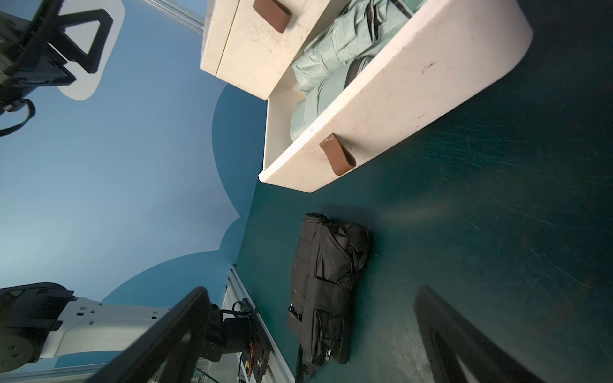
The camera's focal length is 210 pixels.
How far left or right of the fingertips is the brown handle located at (341, 160)?
Right 3.0 centimeters

Camera distance of the brown handle located at (341, 160)?
19.3 centimeters

